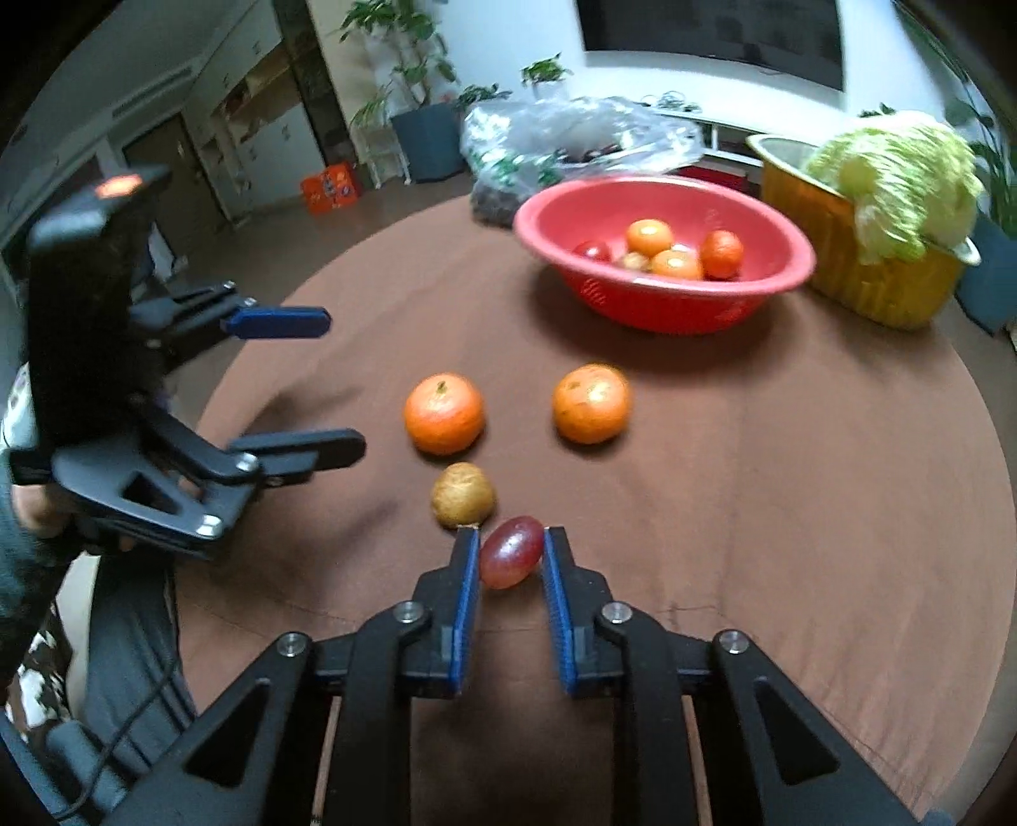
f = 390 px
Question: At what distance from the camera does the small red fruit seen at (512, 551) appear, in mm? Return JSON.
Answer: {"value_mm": 115}

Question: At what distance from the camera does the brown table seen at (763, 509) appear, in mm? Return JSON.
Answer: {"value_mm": 143}

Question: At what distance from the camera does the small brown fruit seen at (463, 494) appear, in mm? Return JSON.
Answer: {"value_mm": 151}

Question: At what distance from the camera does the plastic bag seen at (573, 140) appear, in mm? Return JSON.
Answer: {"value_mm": 365}

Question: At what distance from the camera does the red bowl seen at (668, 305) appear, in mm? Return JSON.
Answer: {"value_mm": 175}

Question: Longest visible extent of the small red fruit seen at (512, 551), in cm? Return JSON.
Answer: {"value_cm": 2.6}

